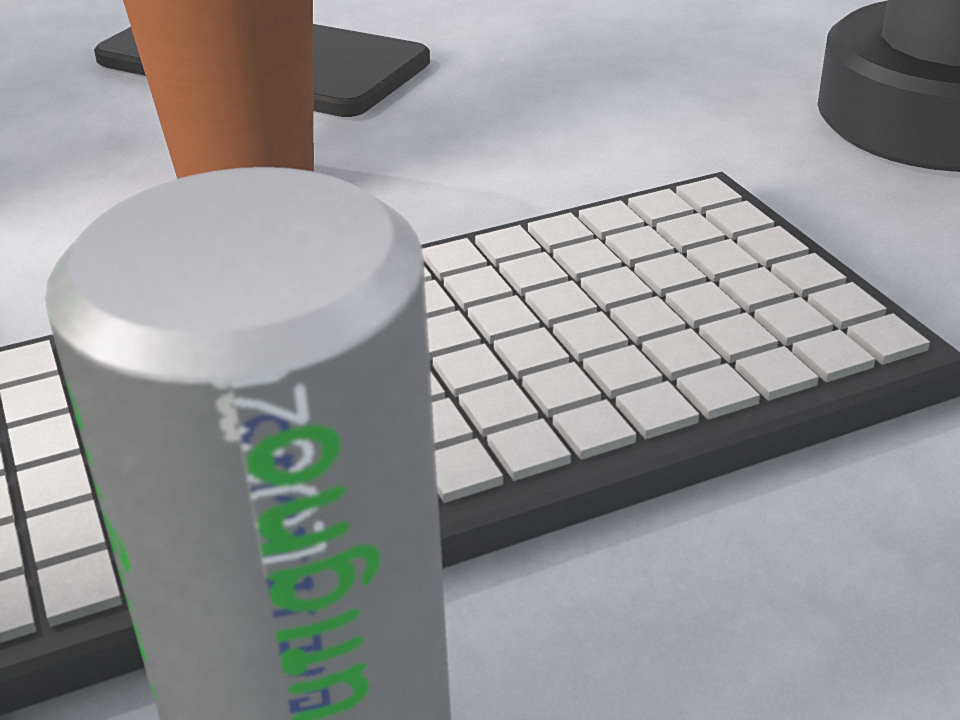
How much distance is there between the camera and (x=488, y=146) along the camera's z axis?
495mm

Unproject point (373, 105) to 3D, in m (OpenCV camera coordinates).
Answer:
(-0.045, -0.108, 0.525)

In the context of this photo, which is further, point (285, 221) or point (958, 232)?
point (958, 232)

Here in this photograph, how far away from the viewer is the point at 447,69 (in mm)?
559

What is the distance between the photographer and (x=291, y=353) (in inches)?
6.20

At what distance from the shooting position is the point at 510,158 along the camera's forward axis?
19.15 inches

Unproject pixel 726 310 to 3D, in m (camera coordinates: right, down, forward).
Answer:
(0.073, -0.015, 0.366)

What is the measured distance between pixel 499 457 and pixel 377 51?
294 mm

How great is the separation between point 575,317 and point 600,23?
0.909ft

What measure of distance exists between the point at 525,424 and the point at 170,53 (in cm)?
18.6

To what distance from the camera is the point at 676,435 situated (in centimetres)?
32.5

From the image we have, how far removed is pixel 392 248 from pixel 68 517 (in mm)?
165

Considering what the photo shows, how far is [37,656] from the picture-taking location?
27.0 cm

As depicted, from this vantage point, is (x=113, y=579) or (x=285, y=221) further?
(x=113, y=579)

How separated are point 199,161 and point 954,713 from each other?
0.302 metres

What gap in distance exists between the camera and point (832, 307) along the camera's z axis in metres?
0.366

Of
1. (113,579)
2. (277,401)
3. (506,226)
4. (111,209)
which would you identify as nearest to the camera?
(277,401)

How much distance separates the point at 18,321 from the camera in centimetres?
40.2

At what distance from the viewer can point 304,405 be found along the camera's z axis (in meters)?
0.161

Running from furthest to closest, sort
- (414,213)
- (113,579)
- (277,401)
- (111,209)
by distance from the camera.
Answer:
1. (414,213)
2. (113,579)
3. (111,209)
4. (277,401)

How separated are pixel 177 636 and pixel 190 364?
0.054m

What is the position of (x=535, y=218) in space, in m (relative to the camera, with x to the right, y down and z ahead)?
(0.019, -0.048, 0.419)

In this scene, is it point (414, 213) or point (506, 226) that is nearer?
point (506, 226)
